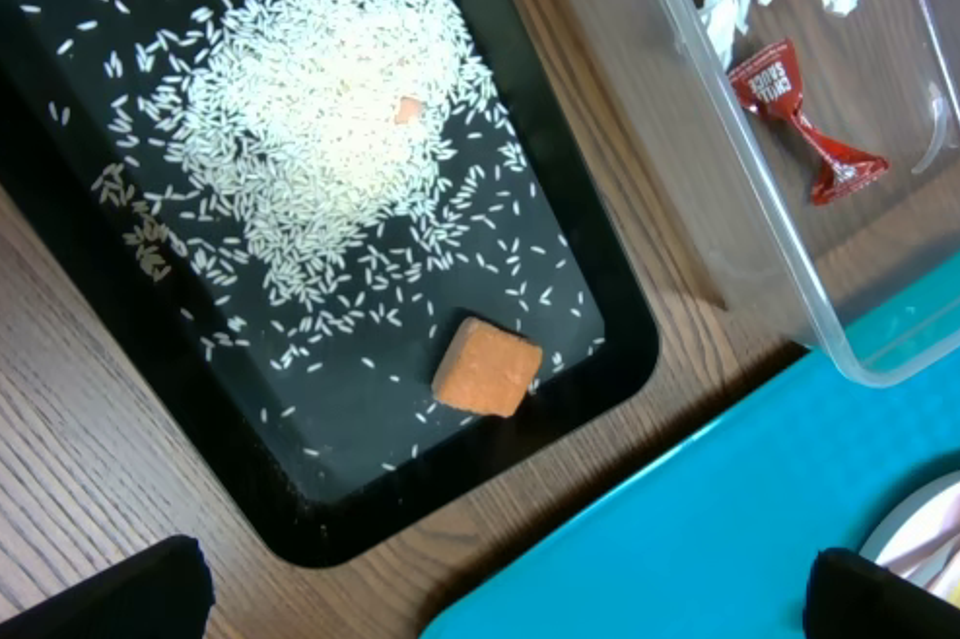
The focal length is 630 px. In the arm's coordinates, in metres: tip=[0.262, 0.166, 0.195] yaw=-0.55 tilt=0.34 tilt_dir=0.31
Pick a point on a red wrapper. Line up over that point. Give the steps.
Red wrapper: pixel (764, 76)
Where the gripper would land: (406, 335)
Error right in the picture ≈ 0.157 m
Error up in the picture ≈ 0.116 m
Picture right, in the arm's axes = (cos(yaw), sin(yaw)) = (cos(-0.55), sin(-0.55)) = (0.853, -0.523)
Picture up, in the arm's axes = (-sin(yaw), cos(yaw)) = (0.523, 0.853)
Move = error right * picture right + error up * picture up = 0.157 * (0.853, -0.523) + 0.116 * (0.523, 0.853) = (0.195, 0.017) m
Target = tip + move = (0.262, 0.166) + (0.195, 0.017) = (0.457, 0.183) m
Distance to move = sqrt(0.195^2 + 0.017^2) = 0.196 m
Lined up before moving (within 0.02 m)? 0.196 >= 0.02, so no
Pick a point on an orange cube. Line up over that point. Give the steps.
Orange cube: pixel (492, 362)
Where the gripper would land: (406, 335)
Error right in the picture ≈ 0.034 m
Error up in the picture ≈ -0.008 m
Picture right, in the arm's axes = (cos(yaw), sin(yaw)) = (cos(-0.55), sin(-0.55)) = (0.853, -0.523)
Picture up, in the arm's axes = (-sin(yaw), cos(yaw)) = (0.523, 0.853)
Move = error right * picture right + error up * picture up = 0.034 * (0.853, -0.523) + (-0.008) * (0.523, 0.853) = (0.025, -0.025) m
Target = tip + move = (0.262, 0.166) + (0.025, -0.025) = (0.287, 0.141) m
Distance to move = sqrt(0.025^2 + (-0.025)^2) = 0.035 m
Lined up before moving (within 0.02 m)? 0.035 >= 0.02, so no
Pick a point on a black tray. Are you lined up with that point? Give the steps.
Black tray: pixel (337, 470)
Where the gripper would land: (406, 335)
Error right in the picture ≈ -0.033 m
Error up in the picture ≈ -0.063 m
Picture right, in the arm's axes = (cos(yaw), sin(yaw)) = (cos(-0.55), sin(-0.55)) = (0.853, -0.523)
Picture up, in the arm's axes = (-sin(yaw), cos(yaw)) = (0.523, 0.853)
Move = error right * picture right + error up * picture up = -0.033 * (0.853, -0.523) + (-0.063) * (0.523, 0.853) = (-0.061, -0.036) m
Target = tip + move = (0.262, 0.166) + (-0.061, -0.036) = (0.201, 0.130) m
Distance to move = sqrt((-0.061)^2 + (-0.036)^2) = 0.071 m
Lined up (within 0.02 m)? 0.071 >= 0.02, so no
